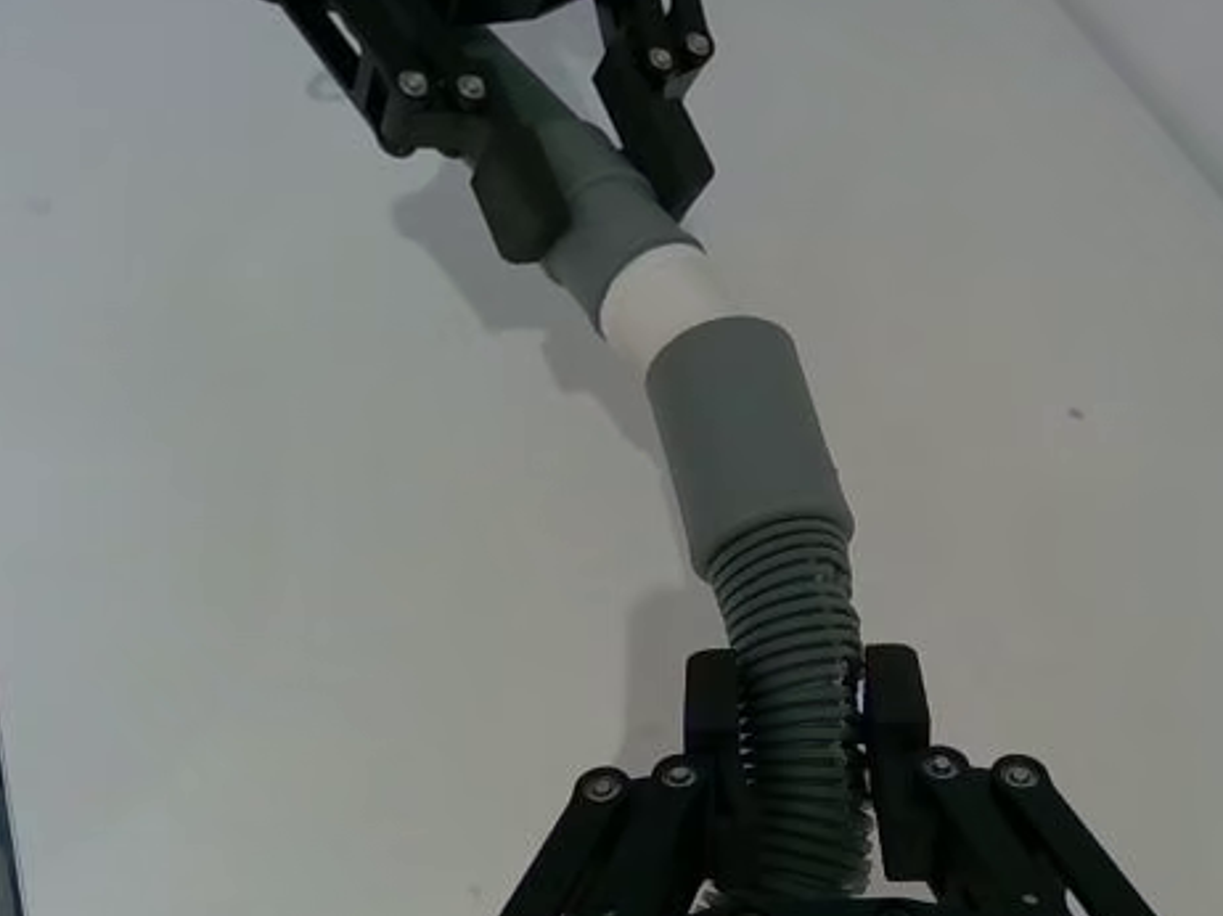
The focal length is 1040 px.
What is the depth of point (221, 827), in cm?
22.4
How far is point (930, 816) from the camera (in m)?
0.151
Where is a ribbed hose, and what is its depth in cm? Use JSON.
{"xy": [784, 575], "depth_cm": 17.0}
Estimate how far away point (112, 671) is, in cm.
23.8
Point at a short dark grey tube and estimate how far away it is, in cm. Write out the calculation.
Pixel: (731, 395)
Edges: (714, 320), (767, 520)
Size in the image = √((767 - 714)² + (520 - 320)²) = 207 px
Actual size ≈ 3.7 cm
Depth = focal length · actual size / size in the image = 1040 · 3.7 / 207 = 18.6 cm
